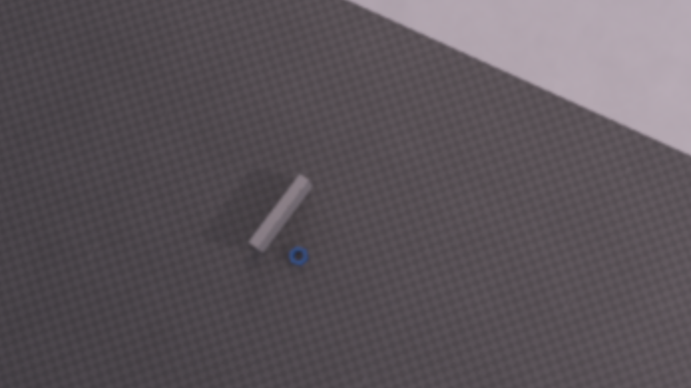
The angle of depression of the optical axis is 79°.
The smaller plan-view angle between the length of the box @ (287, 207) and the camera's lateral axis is 53°.
